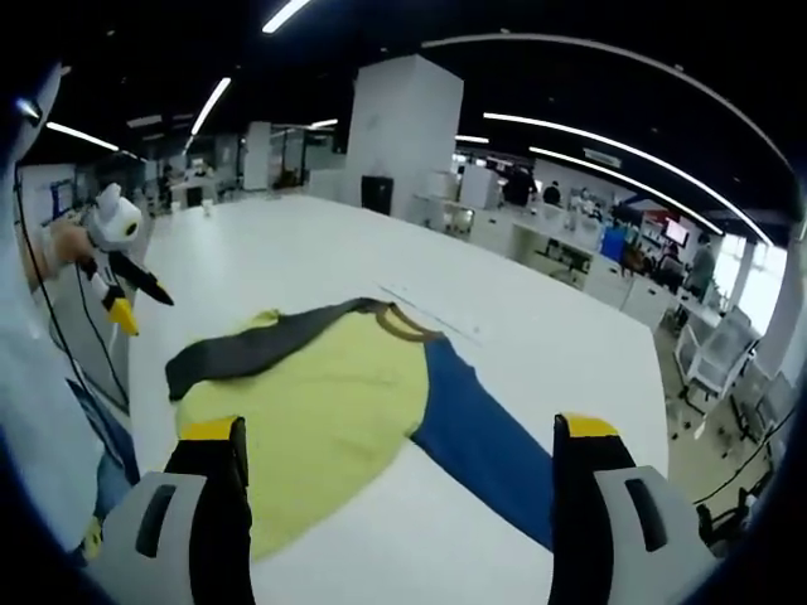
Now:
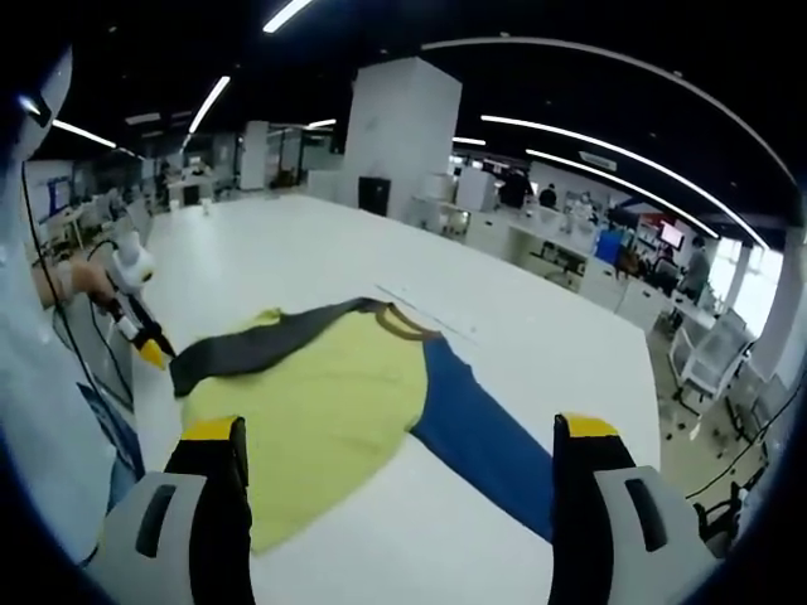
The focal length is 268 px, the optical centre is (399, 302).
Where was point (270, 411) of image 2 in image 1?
[266, 415]
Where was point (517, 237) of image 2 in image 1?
[521, 235]
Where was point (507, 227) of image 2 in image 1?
[511, 225]
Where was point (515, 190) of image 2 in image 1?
[518, 188]
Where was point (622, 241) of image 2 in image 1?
[626, 238]
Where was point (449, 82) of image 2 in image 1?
[451, 80]
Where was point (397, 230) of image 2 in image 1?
[400, 228]
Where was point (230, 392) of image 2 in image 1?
[225, 395]
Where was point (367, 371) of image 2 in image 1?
[366, 373]
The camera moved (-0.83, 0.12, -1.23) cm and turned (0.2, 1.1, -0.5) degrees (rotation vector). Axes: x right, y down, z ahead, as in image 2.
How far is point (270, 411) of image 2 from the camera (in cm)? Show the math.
Same point in image 1: (266, 415)
Lens distortion: too large to triangulate
Depth: about 29.0 cm
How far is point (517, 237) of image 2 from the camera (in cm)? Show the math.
Same point in image 1: (521, 235)
Lens distortion: too large to triangulate
Depth: about 250.9 cm
